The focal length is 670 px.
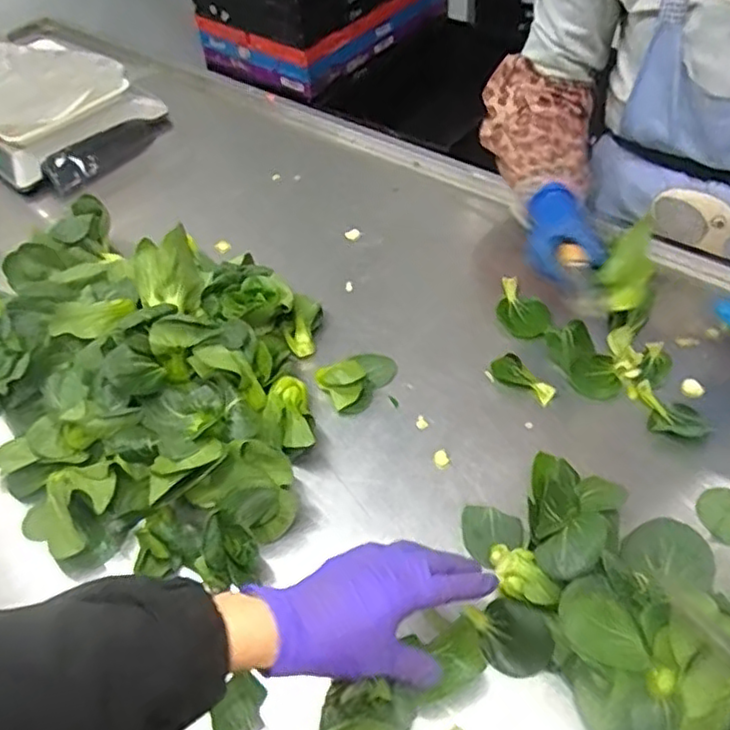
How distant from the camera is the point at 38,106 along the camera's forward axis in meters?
0.95

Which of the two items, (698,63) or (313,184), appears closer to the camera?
(698,63)

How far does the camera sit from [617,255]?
646 mm

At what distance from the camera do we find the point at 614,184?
84.5cm

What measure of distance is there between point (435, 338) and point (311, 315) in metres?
0.15

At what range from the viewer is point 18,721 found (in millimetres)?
328

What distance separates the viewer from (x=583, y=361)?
2.371 ft

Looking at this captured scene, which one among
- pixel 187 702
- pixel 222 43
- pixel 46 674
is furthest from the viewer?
pixel 222 43

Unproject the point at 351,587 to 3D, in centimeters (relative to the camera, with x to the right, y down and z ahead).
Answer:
(-0.9, 15.1, 45.6)

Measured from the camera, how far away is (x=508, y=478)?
65.3 centimetres

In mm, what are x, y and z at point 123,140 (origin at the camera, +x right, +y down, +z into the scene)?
(-382, -355, 1064)

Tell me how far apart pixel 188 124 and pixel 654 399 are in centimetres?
85.3

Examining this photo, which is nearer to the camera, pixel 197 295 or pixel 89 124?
pixel 197 295

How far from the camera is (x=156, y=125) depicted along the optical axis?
109.5 cm

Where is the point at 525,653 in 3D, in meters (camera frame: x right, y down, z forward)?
(0.130, 0.233, 0.544)

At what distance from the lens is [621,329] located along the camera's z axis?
750mm

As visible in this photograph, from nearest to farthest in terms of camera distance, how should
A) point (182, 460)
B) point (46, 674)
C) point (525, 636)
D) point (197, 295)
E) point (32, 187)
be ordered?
point (46, 674) < point (525, 636) < point (182, 460) < point (197, 295) < point (32, 187)

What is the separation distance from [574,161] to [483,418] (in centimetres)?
30.8

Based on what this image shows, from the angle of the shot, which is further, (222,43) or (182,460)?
(222,43)

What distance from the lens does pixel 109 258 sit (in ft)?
2.78

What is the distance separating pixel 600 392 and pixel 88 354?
54.0 cm

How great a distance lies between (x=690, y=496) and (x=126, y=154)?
3.092 feet

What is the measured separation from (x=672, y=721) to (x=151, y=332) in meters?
0.55
